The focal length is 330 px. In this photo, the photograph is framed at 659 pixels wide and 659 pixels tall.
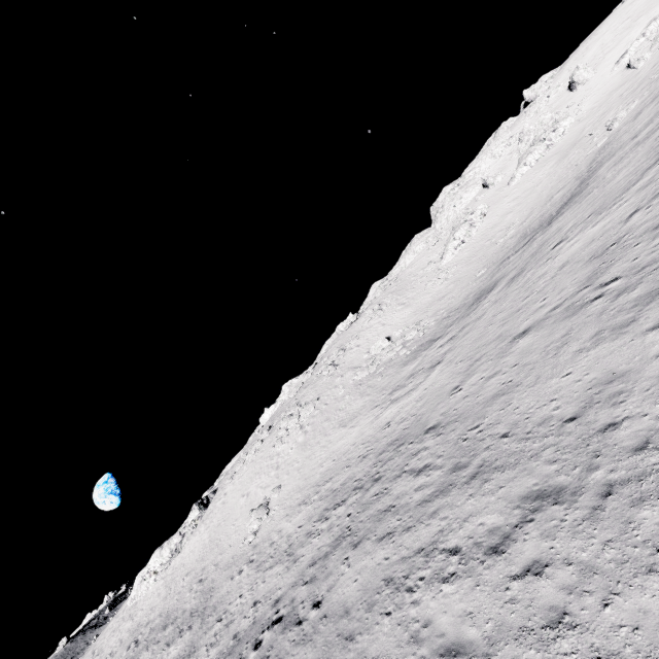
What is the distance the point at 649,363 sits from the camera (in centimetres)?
914

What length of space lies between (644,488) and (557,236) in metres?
22.3

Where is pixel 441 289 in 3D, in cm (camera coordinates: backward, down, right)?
(-4191, -504, 1421)

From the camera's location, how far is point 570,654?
18.0ft

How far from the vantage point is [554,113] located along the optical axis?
51000mm

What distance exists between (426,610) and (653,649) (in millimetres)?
4750

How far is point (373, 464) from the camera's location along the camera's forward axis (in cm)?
1909

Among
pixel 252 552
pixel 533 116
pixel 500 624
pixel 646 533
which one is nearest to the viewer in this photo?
pixel 646 533

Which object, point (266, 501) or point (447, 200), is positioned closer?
point (266, 501)

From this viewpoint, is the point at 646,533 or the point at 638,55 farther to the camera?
the point at 638,55

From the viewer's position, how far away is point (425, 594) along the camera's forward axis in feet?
28.4

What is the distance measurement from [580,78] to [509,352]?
58.1 metres

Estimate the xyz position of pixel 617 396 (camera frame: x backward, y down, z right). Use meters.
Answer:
(-9.07, 1.86, 7.92)

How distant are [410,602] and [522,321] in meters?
14.2

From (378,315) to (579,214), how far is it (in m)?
29.6

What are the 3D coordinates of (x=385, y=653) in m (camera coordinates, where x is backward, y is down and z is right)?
(-8.17, 8.03, 1.39)

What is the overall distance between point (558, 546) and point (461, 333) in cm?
1925

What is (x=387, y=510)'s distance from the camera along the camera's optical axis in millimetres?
13750

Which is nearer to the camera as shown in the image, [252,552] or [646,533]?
[646,533]

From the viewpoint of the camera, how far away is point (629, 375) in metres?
9.34

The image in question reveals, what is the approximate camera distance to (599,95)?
145 feet

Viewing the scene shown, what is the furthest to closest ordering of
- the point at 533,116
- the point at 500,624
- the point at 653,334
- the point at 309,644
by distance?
the point at 533,116 → the point at 309,644 → the point at 653,334 → the point at 500,624

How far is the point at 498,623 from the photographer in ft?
22.0
